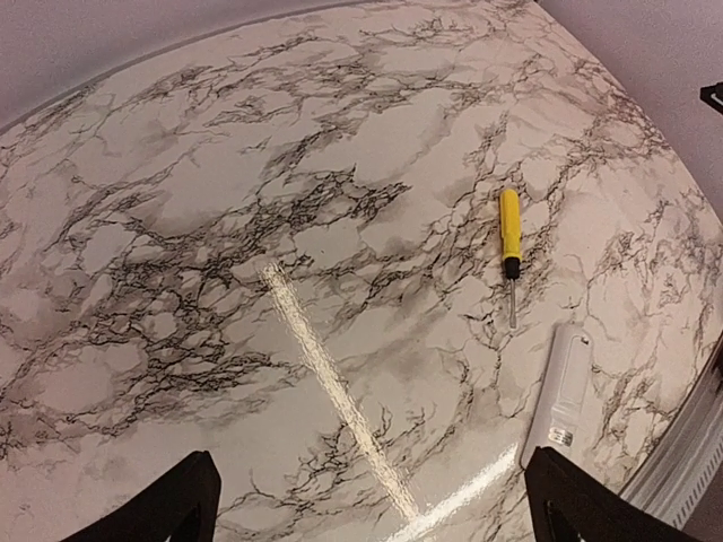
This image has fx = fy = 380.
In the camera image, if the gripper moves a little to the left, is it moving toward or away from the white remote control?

away from

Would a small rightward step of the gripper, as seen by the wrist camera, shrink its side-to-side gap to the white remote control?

yes

